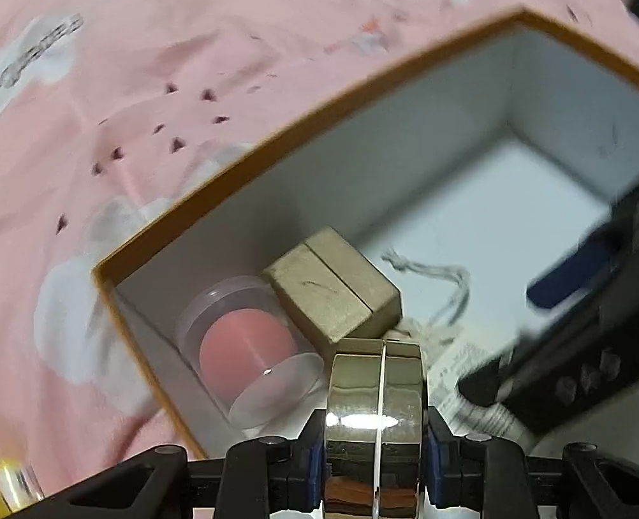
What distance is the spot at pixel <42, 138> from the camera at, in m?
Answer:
0.369 meters or so.
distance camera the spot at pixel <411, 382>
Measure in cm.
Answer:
12.7 centimeters.
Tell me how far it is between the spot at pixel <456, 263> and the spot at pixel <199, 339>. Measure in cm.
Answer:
Roughly 16.2 centimeters in a straight line.
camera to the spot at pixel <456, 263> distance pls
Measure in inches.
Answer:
The camera is 11.5 inches from the spot at pixel <456, 263>.
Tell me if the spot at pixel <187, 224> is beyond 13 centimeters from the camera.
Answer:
yes
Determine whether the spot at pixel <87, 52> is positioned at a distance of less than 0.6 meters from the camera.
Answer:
yes
